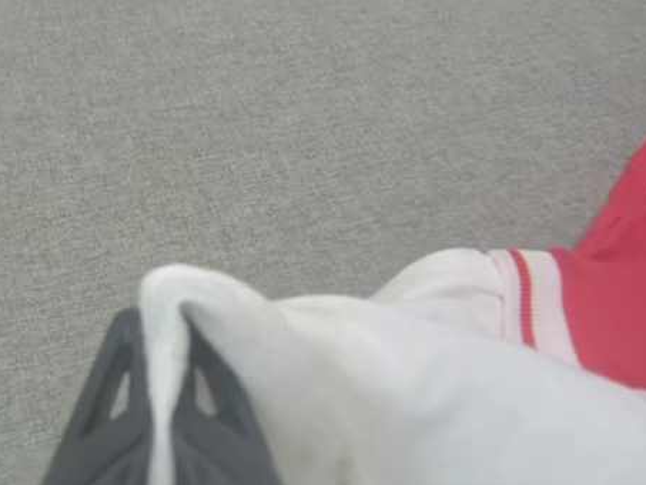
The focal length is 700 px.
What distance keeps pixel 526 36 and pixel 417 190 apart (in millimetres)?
111

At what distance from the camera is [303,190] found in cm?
22.9

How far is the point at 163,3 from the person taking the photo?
1.000 feet

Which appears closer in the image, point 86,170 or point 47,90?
point 86,170

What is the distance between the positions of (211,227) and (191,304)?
0.128 metres

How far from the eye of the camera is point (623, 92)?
0.285m

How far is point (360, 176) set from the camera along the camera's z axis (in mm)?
237

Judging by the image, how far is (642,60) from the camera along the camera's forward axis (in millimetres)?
302

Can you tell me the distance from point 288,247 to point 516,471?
0.114m

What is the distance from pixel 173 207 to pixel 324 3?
0.466ft

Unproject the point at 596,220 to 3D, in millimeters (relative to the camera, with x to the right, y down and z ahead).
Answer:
(83, -7, 232)

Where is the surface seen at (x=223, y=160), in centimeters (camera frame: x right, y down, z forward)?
(-3.3, -2.8, 23.4)

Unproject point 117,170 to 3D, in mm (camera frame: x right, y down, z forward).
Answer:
(-68, -24, 225)

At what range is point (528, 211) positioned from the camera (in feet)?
0.772

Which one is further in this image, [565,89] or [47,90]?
[565,89]

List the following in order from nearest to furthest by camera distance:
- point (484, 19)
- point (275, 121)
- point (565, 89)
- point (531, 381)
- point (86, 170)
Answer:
1. point (531, 381)
2. point (86, 170)
3. point (275, 121)
4. point (565, 89)
5. point (484, 19)

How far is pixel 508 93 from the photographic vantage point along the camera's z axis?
0.906 feet

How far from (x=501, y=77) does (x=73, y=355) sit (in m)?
0.194

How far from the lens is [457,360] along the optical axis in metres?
0.108

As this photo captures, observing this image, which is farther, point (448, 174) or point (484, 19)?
point (484, 19)

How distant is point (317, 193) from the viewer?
0.229 metres

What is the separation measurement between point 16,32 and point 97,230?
0.127m

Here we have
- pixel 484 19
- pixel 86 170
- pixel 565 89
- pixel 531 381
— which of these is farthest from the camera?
pixel 484 19
